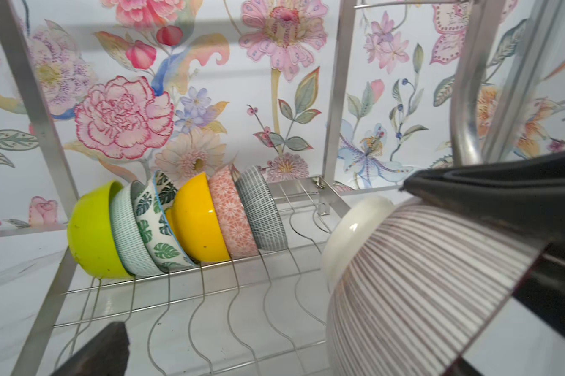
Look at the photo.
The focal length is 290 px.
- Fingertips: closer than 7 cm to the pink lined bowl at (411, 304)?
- yes
